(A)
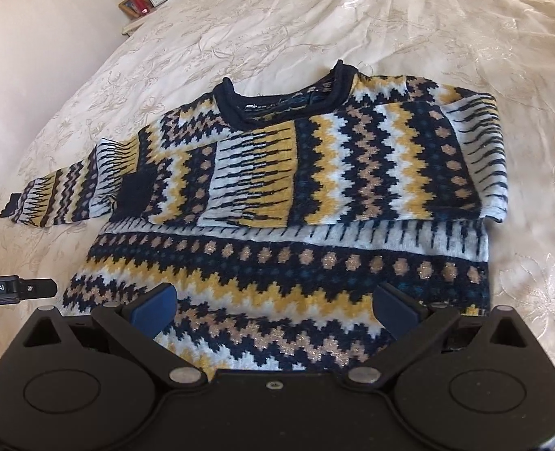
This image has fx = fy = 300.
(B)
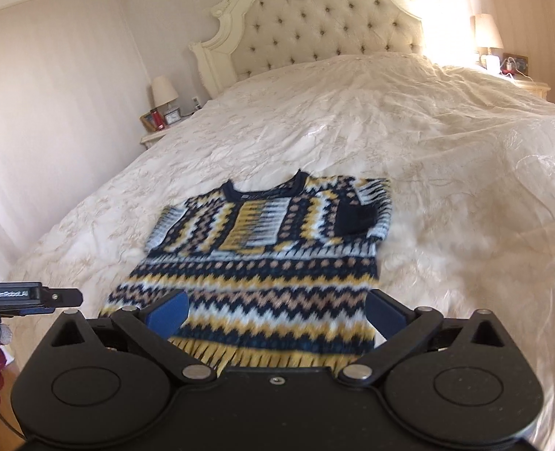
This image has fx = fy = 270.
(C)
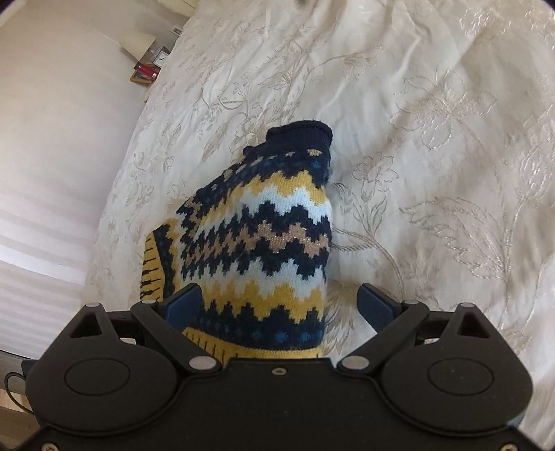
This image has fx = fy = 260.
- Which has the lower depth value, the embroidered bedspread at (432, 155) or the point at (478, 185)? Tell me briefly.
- It's the point at (478, 185).
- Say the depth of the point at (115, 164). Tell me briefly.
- Maybe 1178 mm.
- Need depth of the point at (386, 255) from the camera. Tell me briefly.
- The point at (386, 255) sits about 129 mm away.
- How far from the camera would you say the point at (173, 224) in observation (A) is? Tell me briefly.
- About 277 mm from the camera.
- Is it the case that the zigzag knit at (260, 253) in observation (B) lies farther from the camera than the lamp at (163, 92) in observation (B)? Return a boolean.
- False
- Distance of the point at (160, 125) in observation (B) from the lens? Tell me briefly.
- It's roughly 1662 mm from the lens.
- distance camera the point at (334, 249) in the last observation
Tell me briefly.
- Maybe 154 mm.
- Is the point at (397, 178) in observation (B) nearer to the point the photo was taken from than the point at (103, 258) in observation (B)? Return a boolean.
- True
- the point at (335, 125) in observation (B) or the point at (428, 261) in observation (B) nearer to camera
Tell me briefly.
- Looks like the point at (428, 261) in observation (B).
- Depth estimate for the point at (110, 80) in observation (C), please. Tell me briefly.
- Roughly 1100 mm from the viewpoint.
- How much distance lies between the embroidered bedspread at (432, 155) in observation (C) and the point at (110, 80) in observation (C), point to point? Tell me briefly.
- I get 1713 mm.
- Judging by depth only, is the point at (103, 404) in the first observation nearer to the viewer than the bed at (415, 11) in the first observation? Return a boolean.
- True
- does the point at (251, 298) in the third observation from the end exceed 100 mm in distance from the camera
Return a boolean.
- True
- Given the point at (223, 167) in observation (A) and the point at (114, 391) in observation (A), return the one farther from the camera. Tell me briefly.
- Probably the point at (223, 167) in observation (A).
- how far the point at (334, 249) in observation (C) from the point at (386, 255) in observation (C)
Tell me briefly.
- It comes to 34 mm.
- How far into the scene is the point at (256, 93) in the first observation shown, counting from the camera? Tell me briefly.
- Roughly 358 mm from the viewpoint.
